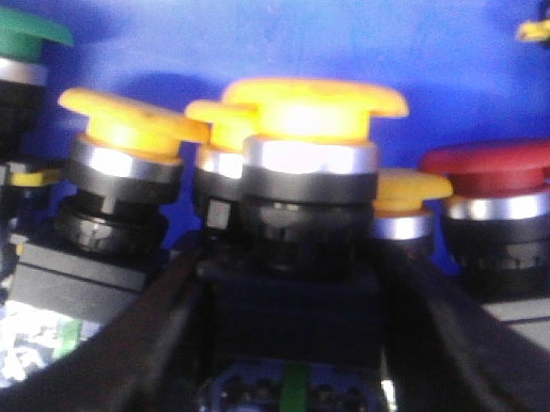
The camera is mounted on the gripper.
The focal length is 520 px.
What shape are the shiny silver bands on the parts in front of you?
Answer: They are ring-shaped, wrapping around the parts.
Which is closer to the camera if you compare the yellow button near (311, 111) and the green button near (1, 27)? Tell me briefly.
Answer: Should be the yellow button.
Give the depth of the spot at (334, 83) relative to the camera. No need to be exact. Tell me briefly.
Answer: Roughly 9 cm.
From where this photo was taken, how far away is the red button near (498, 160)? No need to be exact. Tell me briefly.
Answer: I'd estimate 12 cm.
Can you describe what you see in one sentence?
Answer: I see a close-up of several black parts with silver rings and yellow, red or green caps, which look like industrial push buttons or switches, against a blue background.
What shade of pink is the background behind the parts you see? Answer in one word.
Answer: Blue
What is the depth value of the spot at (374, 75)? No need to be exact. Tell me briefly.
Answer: Roughly 15 cm.
